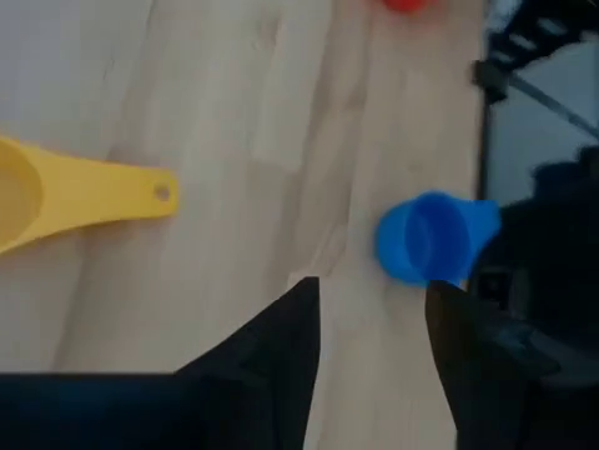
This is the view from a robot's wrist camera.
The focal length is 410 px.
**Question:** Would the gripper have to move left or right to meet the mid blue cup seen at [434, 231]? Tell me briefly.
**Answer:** Looks like right.

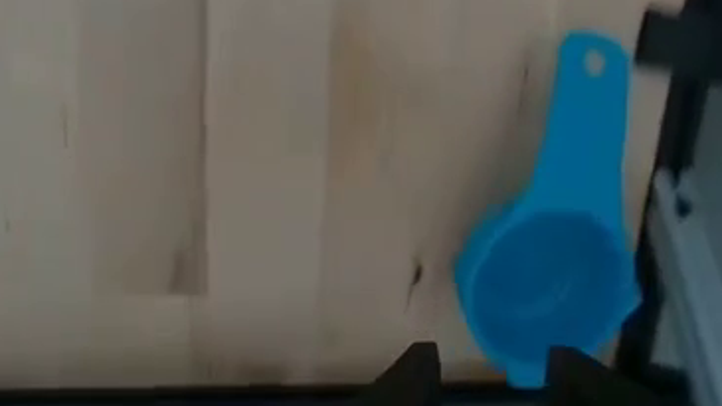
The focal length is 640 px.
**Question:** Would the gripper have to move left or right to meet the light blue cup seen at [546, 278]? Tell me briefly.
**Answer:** Looks like right.

